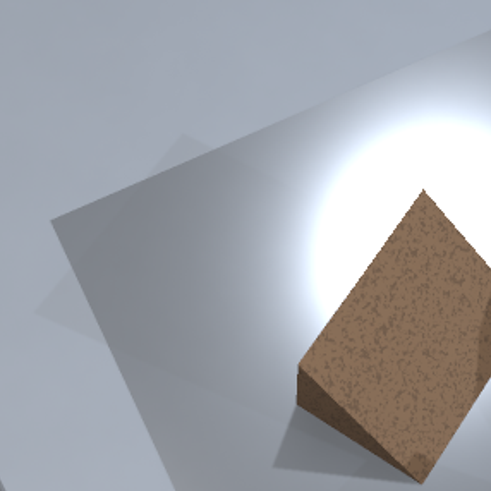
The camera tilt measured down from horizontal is 62 degrees.
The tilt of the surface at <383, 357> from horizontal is 38 degrees.
